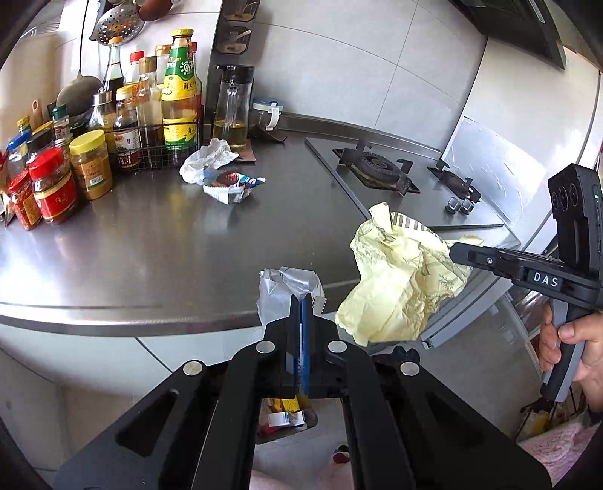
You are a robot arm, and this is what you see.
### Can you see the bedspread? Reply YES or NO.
NO

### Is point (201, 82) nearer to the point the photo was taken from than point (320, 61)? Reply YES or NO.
YES

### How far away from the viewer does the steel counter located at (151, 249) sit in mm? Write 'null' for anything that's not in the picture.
251 millimeters

